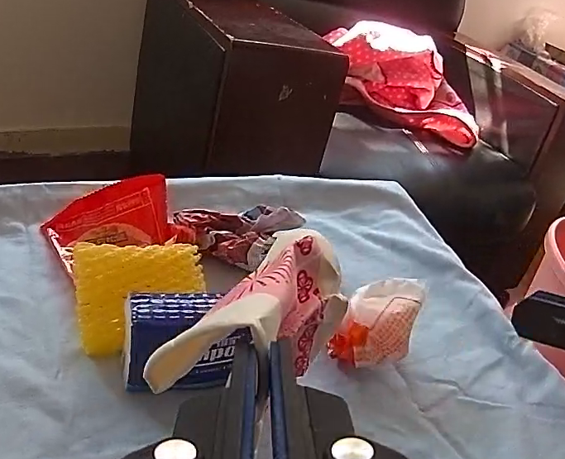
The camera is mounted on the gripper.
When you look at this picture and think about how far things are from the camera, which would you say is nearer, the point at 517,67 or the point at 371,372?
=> the point at 371,372
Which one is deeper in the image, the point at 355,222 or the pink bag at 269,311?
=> the point at 355,222
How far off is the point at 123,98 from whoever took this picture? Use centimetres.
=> about 133.9 centimetres
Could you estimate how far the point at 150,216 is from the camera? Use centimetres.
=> about 33.5 centimetres
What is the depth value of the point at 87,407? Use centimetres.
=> about 23.4 centimetres
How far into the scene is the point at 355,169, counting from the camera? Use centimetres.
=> about 83.5 centimetres
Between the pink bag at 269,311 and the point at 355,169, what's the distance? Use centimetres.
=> about 72.2 centimetres
